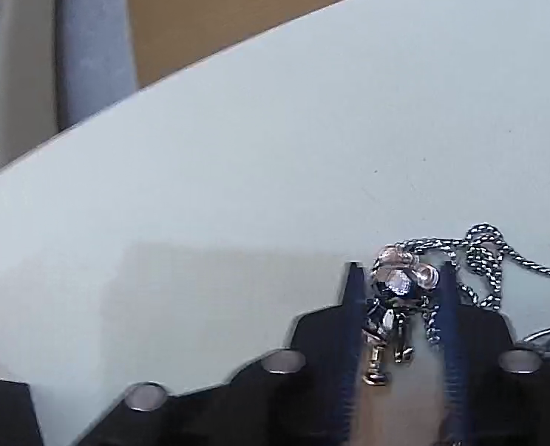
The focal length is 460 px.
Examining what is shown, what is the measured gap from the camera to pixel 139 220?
15.9cm

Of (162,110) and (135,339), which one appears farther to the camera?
(162,110)

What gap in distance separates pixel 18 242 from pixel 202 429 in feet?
0.44

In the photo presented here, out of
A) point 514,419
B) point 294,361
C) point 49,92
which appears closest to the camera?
point 514,419

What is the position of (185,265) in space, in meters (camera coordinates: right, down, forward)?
(-0.030, 0.014, 0.150)

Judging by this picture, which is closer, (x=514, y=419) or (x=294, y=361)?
(x=514, y=419)

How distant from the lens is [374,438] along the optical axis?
121 millimetres

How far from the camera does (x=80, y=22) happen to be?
0.86 metres

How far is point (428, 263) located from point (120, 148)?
0.396ft

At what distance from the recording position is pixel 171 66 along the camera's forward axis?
0.75m

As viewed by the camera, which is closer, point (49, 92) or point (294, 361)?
point (294, 361)

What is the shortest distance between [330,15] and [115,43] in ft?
2.52

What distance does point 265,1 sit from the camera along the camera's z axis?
2.506 feet

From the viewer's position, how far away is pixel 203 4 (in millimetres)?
794

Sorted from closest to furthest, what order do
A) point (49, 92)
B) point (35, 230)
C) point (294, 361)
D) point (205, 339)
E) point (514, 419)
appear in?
point (514, 419) < point (294, 361) < point (205, 339) < point (35, 230) < point (49, 92)

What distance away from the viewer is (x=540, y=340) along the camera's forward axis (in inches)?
4.58

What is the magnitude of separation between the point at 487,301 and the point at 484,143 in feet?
0.18

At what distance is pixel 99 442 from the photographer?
0.217 ft

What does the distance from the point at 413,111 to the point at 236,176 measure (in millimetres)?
65

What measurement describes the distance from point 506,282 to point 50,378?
0.530 feet

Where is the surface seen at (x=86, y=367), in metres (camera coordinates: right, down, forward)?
(-0.069, 0.051, 0.146)

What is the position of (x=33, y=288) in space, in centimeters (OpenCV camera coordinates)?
(-9.6, 2.8, 16.0)

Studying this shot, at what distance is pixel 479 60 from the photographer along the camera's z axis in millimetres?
150
